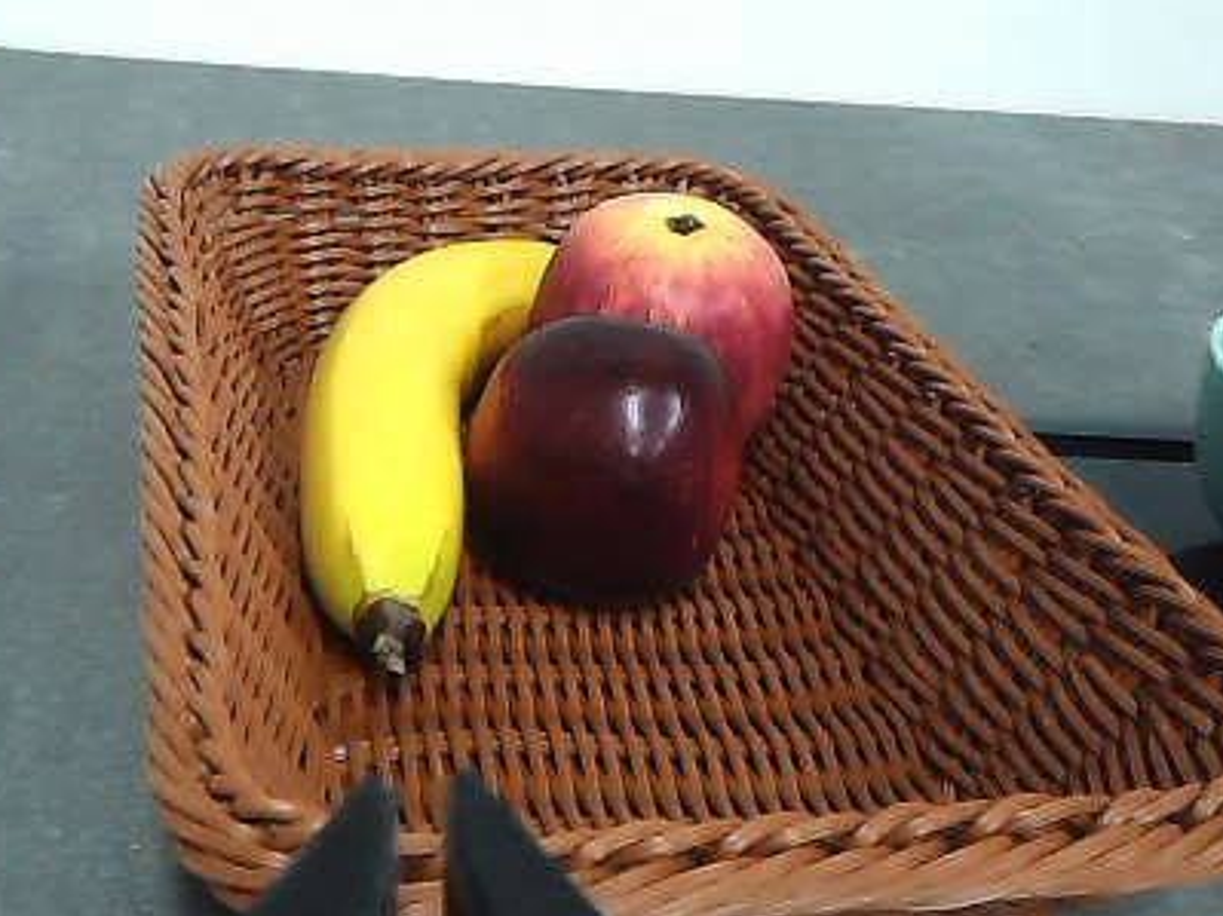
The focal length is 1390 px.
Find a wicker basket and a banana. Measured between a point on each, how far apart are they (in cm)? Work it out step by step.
Wicker basket: at (939, 712), depth: about 29.7 cm
Banana: at (421, 335), depth: about 35.2 cm
Gap in the image plane: about 14.0 cm
Depth gap = 35.2 - 29.7 = 5.5 cm
Total distance = sqrt(gap in the image plane^2 + depth gap^2) = sqrt(14.0^2 + 5.5^2) = 15.0 cm
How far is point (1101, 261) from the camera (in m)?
0.576
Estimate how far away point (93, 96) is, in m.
0.640
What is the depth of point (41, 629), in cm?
32.0
